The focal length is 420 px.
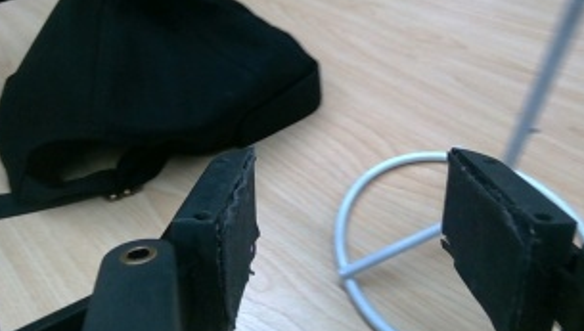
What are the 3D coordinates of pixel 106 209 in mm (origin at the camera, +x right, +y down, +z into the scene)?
(-106, 25, 244)

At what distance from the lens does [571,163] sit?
25.3cm

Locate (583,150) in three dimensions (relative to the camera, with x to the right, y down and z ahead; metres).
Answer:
(0.191, -0.010, 0.260)

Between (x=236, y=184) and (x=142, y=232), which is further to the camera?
(x=142, y=232)

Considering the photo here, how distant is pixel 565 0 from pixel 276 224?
40.5 cm

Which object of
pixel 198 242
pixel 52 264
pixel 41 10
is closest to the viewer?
pixel 198 242

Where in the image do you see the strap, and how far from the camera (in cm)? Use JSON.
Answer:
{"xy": [54, 188], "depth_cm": 25.1}

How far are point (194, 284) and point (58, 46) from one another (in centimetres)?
21.9

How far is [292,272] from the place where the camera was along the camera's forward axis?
210mm

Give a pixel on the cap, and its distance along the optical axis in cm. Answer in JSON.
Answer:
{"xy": [140, 58], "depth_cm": 23.3}

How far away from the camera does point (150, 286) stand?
0.062 m

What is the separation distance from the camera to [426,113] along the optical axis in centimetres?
29.3

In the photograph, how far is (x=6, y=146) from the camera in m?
0.257

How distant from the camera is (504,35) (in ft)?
1.207

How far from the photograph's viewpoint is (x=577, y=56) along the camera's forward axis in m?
0.340

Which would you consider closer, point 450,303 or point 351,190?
point 450,303

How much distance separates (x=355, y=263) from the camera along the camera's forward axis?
0.200 m

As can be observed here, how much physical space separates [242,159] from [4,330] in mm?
173

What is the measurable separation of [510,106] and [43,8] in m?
0.457
